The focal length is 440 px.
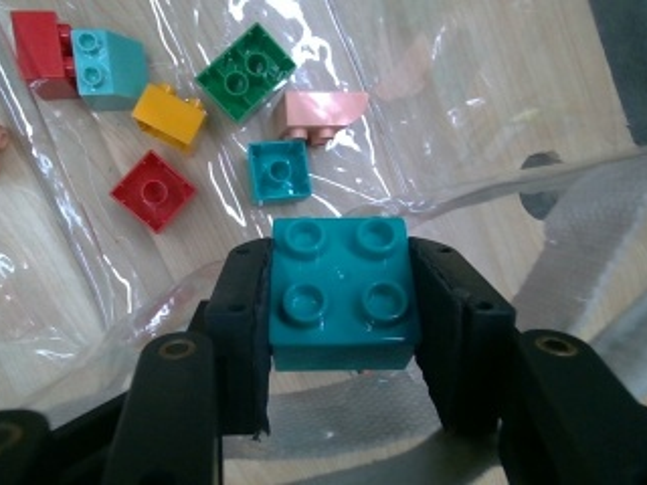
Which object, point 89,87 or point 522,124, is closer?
point 89,87

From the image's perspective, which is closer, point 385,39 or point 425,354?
point 425,354

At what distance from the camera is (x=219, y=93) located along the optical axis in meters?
0.23

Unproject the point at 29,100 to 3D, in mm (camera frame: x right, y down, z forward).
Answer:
(-156, -75, 224)

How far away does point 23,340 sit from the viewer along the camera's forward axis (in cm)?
22.6

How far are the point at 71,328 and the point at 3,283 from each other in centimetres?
4.2

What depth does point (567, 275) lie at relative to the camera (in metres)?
0.11

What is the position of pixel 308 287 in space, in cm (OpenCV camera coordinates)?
(-0.3, 1.0, 9.4)

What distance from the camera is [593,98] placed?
33.1cm

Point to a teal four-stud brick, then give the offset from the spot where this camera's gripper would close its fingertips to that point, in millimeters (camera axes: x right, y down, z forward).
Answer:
(340, 294), offset (0, 5, -16)

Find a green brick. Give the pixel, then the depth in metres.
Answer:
(245,69), 0.234 metres

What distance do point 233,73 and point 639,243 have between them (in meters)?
0.33

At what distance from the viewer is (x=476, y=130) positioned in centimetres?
30.2

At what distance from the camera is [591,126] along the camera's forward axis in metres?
0.33

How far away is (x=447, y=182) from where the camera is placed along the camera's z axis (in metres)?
0.30

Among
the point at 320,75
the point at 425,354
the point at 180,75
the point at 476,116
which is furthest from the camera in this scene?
the point at 476,116

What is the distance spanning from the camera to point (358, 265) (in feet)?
0.34

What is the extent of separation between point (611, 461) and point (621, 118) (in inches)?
14.43

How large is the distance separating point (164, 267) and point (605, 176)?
0.21 metres
